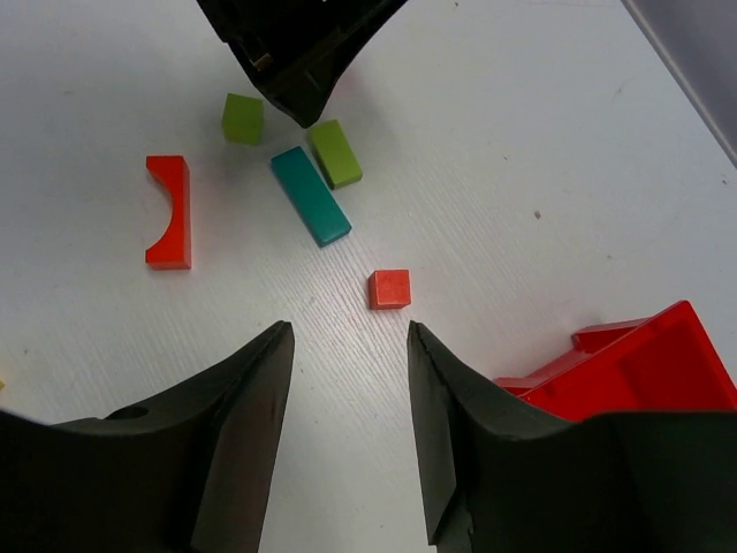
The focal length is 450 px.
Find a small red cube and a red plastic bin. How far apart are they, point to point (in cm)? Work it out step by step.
Small red cube: pixel (387, 282), depth ≈ 31.8 cm
Red plastic bin: pixel (659, 363), depth ≈ 32.9 cm
Gap in the image plane ≈ 21.0 cm
Depth gap = 32.9 - 31.8 = 1.1 cm
Total distance = √(gap in the image plane² + depth gap²) = √(21.0² + 1.1²) = 21.0 cm
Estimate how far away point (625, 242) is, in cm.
39.2
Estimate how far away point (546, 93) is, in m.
0.407
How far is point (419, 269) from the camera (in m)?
0.352
